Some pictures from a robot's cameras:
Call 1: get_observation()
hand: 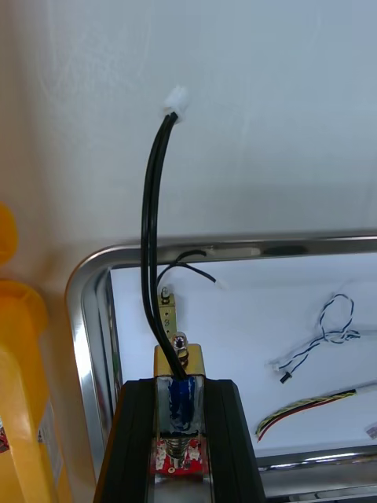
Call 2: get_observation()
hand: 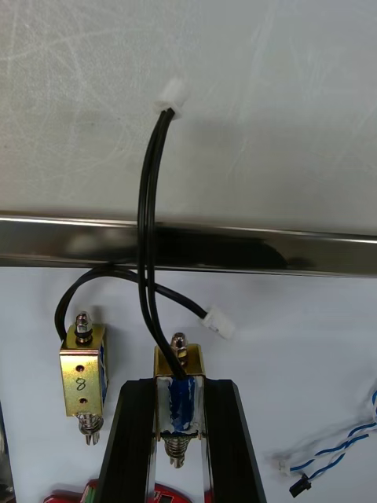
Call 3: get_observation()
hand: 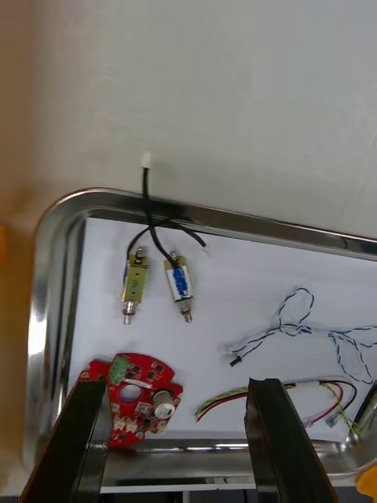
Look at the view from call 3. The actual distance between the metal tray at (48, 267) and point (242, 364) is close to nineteen centimetres.
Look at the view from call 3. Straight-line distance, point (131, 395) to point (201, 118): twenty-three centimetres.
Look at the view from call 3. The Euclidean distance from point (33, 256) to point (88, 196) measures five centimetres.
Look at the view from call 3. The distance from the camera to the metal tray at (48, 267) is eighteen centimetres.
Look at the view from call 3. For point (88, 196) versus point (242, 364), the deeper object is point (242, 364).
